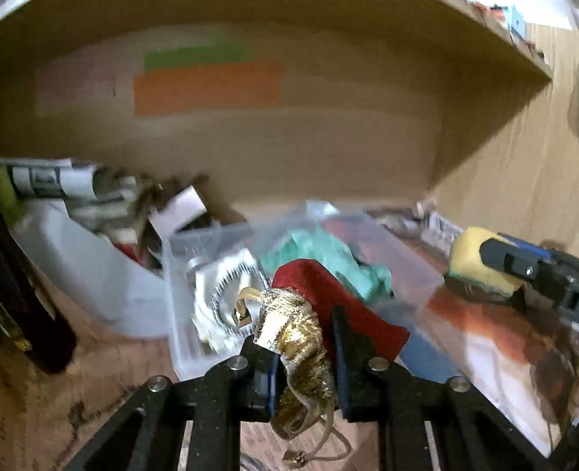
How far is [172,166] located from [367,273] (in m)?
0.301

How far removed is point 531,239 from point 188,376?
1.486 ft

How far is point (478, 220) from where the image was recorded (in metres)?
0.378

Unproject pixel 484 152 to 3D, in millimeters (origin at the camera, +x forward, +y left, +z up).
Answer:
(341, -320, 143)

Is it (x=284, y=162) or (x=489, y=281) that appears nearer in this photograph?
(x=489, y=281)

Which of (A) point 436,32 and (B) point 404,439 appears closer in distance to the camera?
(B) point 404,439

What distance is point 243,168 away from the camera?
1.257ft

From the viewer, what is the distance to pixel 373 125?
0.399 metres

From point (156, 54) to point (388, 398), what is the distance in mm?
400

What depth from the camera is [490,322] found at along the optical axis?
0.257m

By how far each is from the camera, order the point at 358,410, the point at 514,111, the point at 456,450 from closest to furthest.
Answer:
the point at 456,450
the point at 358,410
the point at 514,111

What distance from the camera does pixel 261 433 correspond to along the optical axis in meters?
0.171

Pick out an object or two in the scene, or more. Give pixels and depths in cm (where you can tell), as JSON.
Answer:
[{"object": "yellow sponge", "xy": [470, 260], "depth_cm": 15.0}, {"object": "red pouch", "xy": [336, 300]}, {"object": "crumpled teal cloth", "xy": [331, 256], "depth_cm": 21.4}]

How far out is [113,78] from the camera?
0.829 ft

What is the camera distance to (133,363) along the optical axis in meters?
0.212

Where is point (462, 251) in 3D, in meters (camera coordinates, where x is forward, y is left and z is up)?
(0.158, -0.119, -0.010)

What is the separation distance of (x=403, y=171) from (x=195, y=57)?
0.403 metres

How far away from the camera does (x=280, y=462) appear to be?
0.148 metres
